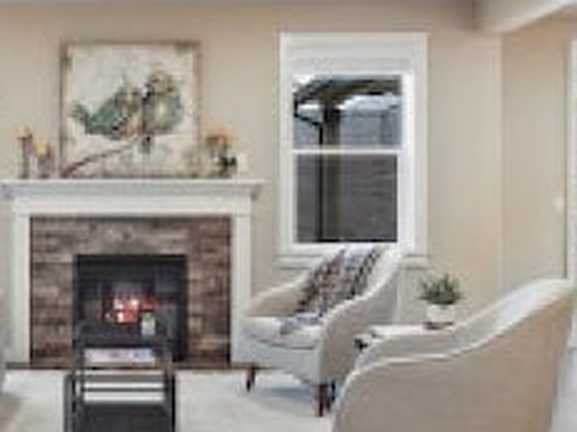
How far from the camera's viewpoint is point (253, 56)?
6.76 meters

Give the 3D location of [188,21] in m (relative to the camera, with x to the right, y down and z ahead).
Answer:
(-0.75, -1.45, 6.69)

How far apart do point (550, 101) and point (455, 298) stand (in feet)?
11.4

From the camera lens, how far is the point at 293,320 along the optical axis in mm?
5424

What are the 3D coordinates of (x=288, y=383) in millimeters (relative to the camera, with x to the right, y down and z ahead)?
(-21, 1065, 5903)

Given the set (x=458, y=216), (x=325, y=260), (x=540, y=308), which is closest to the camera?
(x=540, y=308)

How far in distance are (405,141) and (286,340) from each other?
237 cm

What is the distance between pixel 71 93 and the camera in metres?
6.51

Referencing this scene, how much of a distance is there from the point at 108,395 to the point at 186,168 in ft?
8.12

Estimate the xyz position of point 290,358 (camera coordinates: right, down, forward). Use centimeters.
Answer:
(0, 80, 521)

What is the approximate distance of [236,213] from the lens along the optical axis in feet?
21.8

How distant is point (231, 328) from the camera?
666 cm

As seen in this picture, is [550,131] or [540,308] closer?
[540,308]

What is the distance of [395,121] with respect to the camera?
710 cm

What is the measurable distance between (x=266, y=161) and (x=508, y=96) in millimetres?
2001

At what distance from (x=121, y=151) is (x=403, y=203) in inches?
85.2

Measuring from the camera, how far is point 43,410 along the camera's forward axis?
4855mm

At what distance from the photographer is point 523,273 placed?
7.46 m

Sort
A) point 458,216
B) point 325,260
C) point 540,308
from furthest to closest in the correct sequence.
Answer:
point 458,216 → point 325,260 → point 540,308

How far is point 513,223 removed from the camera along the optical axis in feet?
24.3

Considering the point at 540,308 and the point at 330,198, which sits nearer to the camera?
the point at 540,308

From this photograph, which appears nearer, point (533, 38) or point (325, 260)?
point (325, 260)

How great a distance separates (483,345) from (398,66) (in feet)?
13.2
